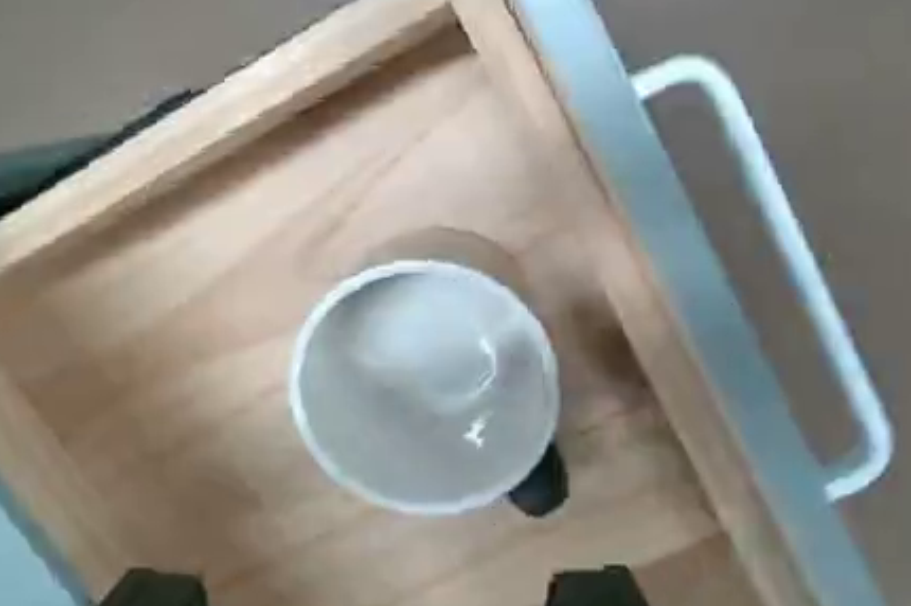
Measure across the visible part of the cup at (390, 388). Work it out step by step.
True size ≈ 9.4 cm
Edges: (289, 388), (558, 388)
Size in pixels = 558 − 289 = 269 px
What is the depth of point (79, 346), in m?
0.384
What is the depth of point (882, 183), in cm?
50.5
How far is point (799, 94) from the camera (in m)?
0.493
